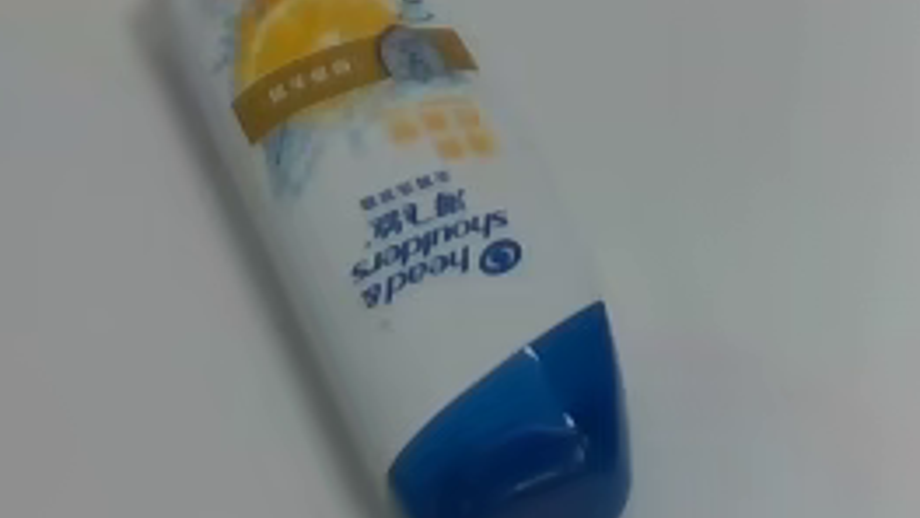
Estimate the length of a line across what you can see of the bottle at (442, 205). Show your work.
Actual size ≈ 5.5 cm
Endpoints: (282, 281), (536, 162)
Apparent size = √((536 − 282)² + (281 − 162)²) = 280 px
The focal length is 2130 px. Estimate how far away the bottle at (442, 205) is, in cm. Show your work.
Depth = focal length × actual size ÷ apparent size = 2130 × 5.5 ÷ 280 = 41.8 cm
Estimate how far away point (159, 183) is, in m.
0.465
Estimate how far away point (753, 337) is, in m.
0.436
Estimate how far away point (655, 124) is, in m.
0.469
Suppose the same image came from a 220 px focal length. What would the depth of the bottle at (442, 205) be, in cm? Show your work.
Depth = focal length × actual size ÷ apparent size = 220 × 5.5 ÷ 280 = 4.3 cm
